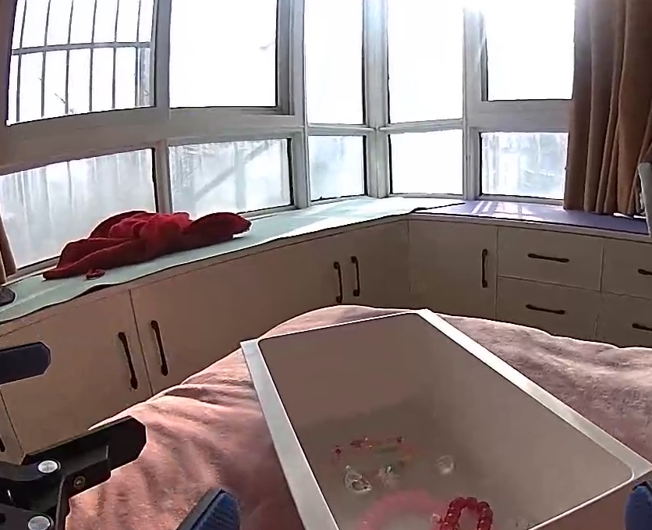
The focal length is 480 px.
| closest between the spot at (280, 212) and the spot at (361, 394) | spot at (361, 394) |
| the spot at (207, 386) distance from viewpoint (metres) | 0.57 |
| the spot at (518, 252) or the spot at (166, 168) farther away | spot at (166, 168) |
